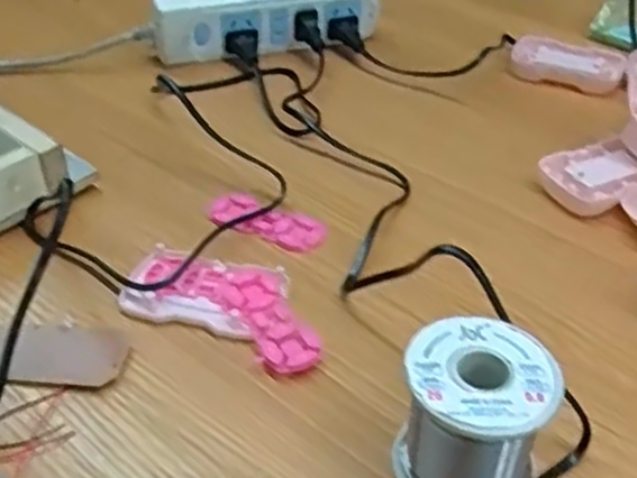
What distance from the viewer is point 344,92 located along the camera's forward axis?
63.0cm

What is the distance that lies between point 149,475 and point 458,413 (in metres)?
0.144

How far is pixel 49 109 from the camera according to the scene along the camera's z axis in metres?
0.644

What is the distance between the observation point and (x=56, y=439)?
37.7 cm

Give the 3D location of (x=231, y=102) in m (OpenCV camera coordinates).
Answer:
(-0.066, -0.104, 0.615)

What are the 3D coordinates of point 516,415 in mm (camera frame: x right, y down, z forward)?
(76, 68, 310)

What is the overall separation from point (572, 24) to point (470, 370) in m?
0.604

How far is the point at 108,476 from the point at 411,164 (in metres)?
0.300

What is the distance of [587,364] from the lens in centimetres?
42.3

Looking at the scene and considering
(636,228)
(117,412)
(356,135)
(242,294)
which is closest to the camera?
(117,412)

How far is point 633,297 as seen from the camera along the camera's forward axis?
1.514ft

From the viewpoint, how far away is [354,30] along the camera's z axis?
0.692m

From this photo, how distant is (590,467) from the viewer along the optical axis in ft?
1.209

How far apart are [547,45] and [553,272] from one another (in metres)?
0.283

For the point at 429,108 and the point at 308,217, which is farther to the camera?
the point at 429,108

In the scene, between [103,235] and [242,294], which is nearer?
[242,294]

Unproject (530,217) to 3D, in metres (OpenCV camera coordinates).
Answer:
(0.137, -0.014, 0.519)

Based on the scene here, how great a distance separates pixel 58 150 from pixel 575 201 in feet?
1.080

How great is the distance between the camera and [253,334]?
1.387 feet

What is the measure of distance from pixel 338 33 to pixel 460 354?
0.423 m

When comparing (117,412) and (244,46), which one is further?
(244,46)

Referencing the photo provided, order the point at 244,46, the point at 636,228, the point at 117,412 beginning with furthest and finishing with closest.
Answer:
the point at 244,46 > the point at 636,228 > the point at 117,412

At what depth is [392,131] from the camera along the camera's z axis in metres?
0.593
